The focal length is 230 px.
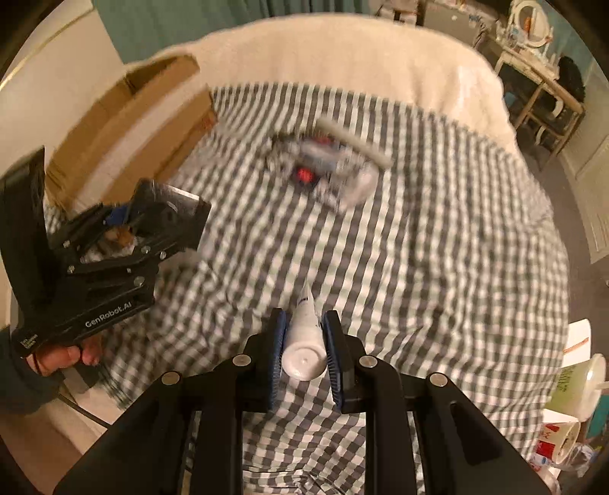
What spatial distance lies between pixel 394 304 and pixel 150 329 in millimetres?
261

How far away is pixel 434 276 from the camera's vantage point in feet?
0.687

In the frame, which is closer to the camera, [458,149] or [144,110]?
[144,110]

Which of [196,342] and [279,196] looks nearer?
[196,342]

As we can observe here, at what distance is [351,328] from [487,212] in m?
0.220

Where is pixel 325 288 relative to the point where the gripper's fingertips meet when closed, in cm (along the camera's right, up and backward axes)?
(1.8, 0.5, -8.9)

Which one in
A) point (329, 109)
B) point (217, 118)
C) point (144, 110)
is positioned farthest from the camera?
point (217, 118)

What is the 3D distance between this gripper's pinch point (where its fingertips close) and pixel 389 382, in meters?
0.072

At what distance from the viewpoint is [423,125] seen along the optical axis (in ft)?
0.864

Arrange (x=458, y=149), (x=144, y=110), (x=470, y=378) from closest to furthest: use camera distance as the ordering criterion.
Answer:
(x=470, y=378) → (x=144, y=110) → (x=458, y=149)

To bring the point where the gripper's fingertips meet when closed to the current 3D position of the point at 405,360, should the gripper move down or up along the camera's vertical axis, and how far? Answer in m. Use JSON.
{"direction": "down", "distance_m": 0.062}

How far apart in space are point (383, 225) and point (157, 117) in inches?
12.15

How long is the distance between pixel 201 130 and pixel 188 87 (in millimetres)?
83

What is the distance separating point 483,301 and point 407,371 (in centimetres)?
11.3

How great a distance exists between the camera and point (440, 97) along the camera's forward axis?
0.929 feet

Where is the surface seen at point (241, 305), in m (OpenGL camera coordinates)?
(-0.061, -0.049, -0.220)

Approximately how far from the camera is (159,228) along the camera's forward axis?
0.440 feet

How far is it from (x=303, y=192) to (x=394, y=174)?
0.392 ft

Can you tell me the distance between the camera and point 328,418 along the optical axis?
169 mm

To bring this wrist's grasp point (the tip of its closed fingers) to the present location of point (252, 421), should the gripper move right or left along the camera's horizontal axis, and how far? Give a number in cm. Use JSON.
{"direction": "left", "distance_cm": 4.9}

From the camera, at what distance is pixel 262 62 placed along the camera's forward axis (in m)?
0.335

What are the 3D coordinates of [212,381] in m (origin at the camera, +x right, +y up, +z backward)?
(-0.029, -0.040, -0.063)

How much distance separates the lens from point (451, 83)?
286 mm

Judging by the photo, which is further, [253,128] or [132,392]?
[253,128]

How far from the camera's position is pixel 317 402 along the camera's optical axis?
0.178 metres

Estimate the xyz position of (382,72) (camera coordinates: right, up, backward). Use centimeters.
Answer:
(13.8, 32.5, -30.6)

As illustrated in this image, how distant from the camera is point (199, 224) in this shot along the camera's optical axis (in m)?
0.170
